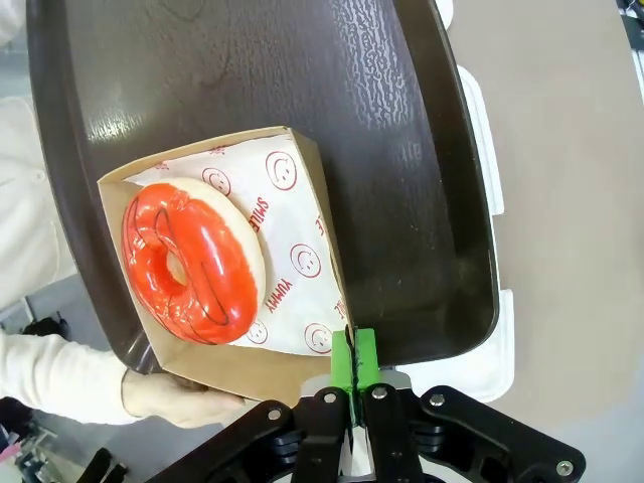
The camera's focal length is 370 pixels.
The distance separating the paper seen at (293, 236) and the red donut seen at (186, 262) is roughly 5.0 centimeters.
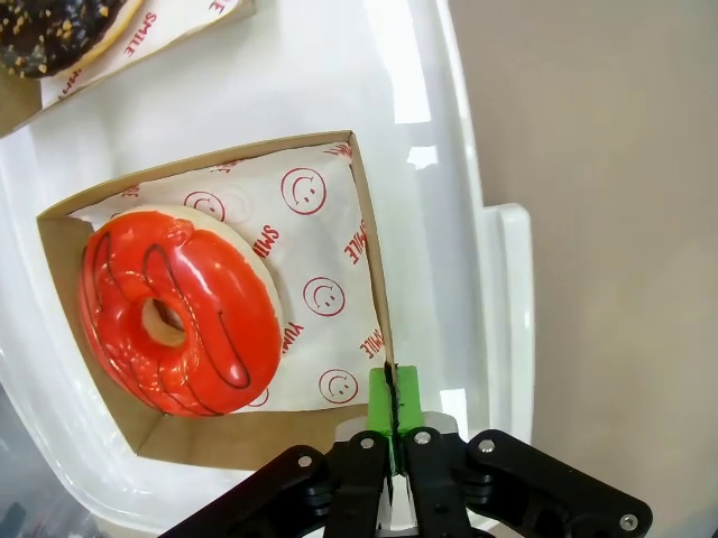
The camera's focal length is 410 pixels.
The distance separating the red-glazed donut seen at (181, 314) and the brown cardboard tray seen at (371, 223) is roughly 7.6 centimeters.
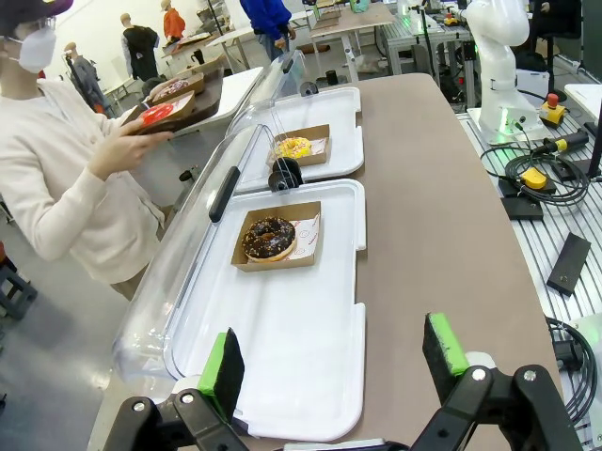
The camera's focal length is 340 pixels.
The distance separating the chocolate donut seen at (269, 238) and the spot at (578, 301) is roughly 58.6 centimeters.
